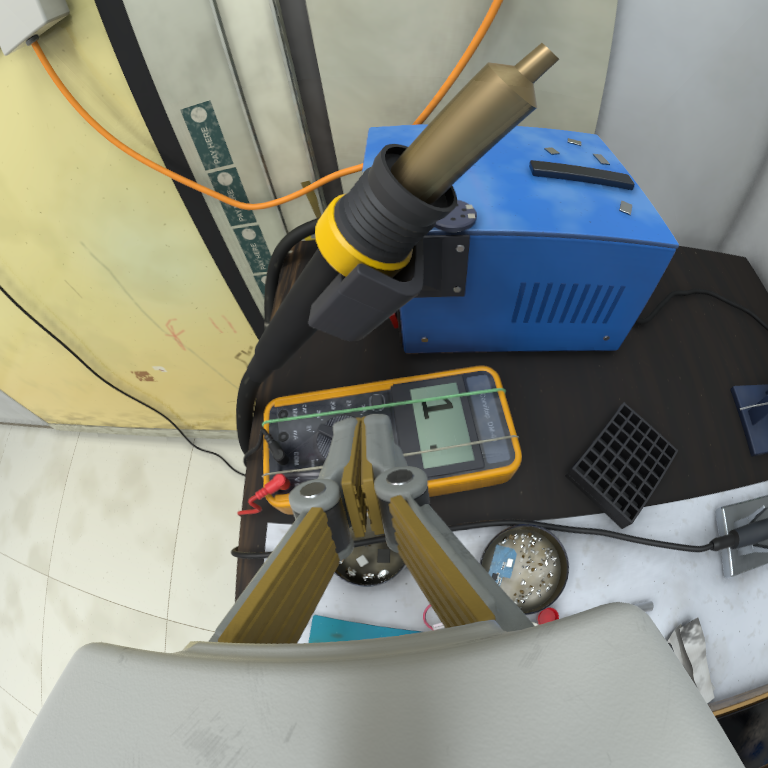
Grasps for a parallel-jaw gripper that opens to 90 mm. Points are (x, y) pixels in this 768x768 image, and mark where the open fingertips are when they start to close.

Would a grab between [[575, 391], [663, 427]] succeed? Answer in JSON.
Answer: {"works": false, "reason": "slips"}

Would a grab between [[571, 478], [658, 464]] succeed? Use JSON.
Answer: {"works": false, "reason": "too_narrow"}

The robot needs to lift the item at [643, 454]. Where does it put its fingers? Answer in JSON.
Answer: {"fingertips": [[584, 430], [658, 499]]}

